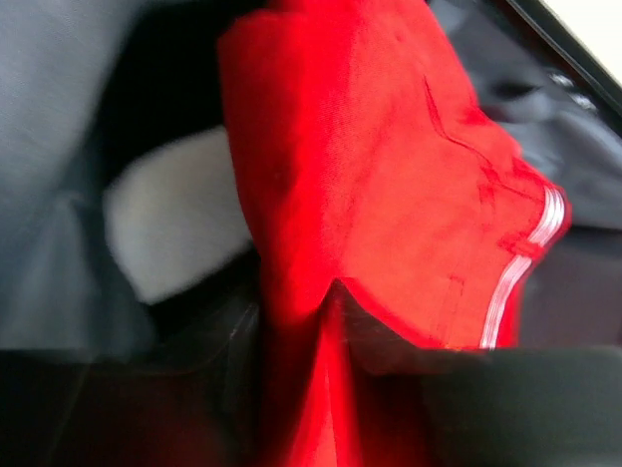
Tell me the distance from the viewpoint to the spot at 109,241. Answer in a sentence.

It's roughly 22.3cm from the lens.

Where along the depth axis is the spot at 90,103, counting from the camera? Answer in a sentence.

It's 17.3cm away.

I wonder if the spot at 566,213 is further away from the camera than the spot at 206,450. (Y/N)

Y.

